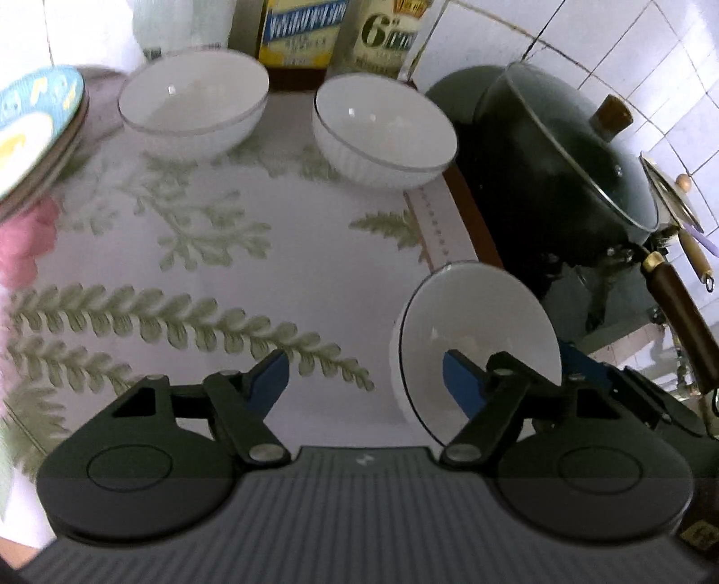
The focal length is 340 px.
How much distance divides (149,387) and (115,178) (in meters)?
0.226

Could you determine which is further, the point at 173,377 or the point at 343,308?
the point at 343,308

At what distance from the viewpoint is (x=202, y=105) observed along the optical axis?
253 mm

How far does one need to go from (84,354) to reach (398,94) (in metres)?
0.326

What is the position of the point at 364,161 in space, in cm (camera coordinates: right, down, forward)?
(-0.1, -8.4, 22.4)

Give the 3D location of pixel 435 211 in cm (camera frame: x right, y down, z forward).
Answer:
(6.1, -6.1, 28.6)

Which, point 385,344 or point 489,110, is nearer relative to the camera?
point 385,344

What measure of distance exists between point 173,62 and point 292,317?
0.866 feet

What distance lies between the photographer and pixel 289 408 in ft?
0.611

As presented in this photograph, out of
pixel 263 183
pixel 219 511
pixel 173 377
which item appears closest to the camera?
pixel 219 511

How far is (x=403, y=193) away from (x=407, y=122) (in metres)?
0.073

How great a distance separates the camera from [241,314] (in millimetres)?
202

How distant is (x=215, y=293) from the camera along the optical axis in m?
0.202

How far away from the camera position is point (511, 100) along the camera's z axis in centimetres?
27.3

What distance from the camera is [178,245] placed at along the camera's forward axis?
0.207 meters

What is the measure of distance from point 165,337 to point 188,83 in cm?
23.2

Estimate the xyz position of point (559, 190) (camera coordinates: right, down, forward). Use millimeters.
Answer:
(178, -84, 262)

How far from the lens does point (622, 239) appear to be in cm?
25.6

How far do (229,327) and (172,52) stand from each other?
282 mm

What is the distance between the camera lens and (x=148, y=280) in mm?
190

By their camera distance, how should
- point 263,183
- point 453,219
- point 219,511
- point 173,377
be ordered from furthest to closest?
point 453,219 → point 263,183 → point 173,377 → point 219,511

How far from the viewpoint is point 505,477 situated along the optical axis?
1.97 inches

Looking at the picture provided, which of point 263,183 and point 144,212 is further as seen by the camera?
point 263,183
